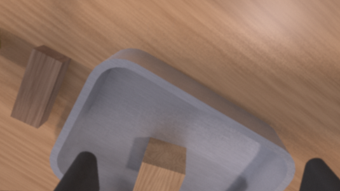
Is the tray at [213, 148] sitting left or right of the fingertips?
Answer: right
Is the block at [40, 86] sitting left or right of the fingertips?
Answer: left
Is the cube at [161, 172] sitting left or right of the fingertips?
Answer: left
